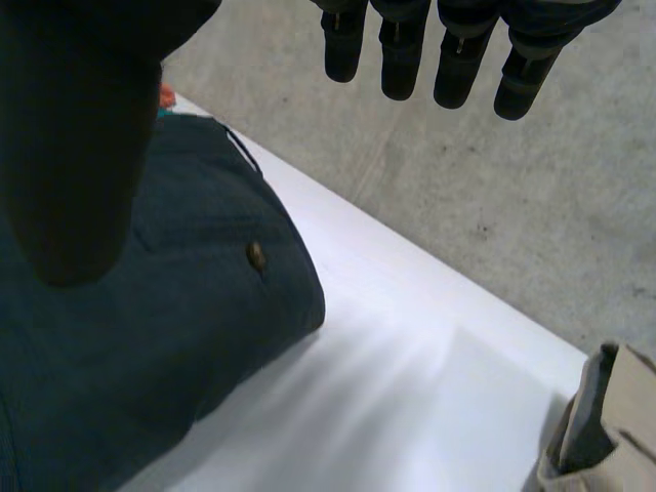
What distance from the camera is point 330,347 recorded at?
0.32m

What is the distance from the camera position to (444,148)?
1.998 ft

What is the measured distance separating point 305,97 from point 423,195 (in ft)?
0.91

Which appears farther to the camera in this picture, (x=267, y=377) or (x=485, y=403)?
(x=485, y=403)

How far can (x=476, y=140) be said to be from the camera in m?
0.58

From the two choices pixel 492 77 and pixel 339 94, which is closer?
pixel 492 77

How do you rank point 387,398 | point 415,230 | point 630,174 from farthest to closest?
point 415,230, point 630,174, point 387,398

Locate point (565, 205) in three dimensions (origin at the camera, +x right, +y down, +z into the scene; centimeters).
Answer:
(32.2, -5.0, 53.7)

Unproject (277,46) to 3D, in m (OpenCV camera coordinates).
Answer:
(-0.086, -0.360, 0.737)

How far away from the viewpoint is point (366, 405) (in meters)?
0.28

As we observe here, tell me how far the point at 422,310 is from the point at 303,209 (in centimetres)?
21.8

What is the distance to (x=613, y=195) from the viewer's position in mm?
507

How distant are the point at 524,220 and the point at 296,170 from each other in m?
0.39

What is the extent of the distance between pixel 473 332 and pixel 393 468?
246mm

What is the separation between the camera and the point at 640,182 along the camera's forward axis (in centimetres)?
49.2

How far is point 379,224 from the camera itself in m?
0.66

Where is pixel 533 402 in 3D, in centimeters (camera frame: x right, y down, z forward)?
(19.4, 14.8, 37.1)

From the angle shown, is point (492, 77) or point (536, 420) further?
point (492, 77)

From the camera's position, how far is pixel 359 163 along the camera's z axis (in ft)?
2.25

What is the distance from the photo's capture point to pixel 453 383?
1.121 feet

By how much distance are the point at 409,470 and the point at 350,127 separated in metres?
0.56

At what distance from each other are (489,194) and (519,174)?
0.05 meters

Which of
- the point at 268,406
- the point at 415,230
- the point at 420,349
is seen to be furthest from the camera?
the point at 415,230
